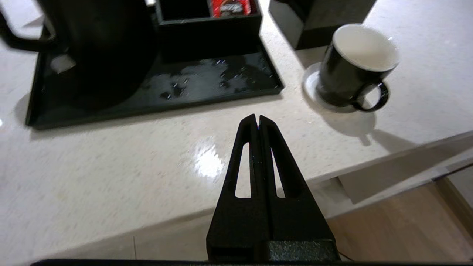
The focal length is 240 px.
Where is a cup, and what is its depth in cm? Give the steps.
Pixel: (362, 54)
Opposite edges: (347, 105), (370, 28)
Apparent size = √((370 − 347)² + (105 − 28)²) = 80 px
Real size ≈ 11.2 cm
Distance from the camera = focal length × real size / apparent size = 240 × 11.2 / 80 = 33.6 cm
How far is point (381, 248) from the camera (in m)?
1.151
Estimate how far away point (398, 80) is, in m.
0.433
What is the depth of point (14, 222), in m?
0.256
